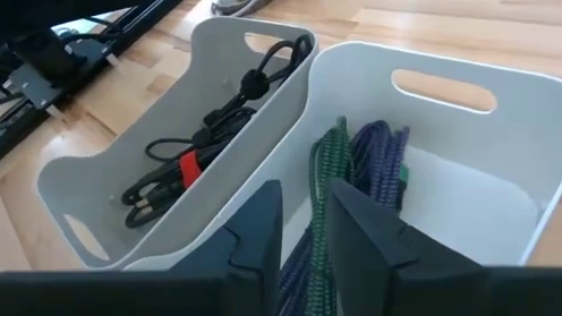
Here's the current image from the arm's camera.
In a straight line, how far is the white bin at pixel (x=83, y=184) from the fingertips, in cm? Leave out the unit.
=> 23.4
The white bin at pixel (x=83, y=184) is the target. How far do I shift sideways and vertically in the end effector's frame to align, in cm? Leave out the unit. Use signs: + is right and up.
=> (-15.5, -8.2)
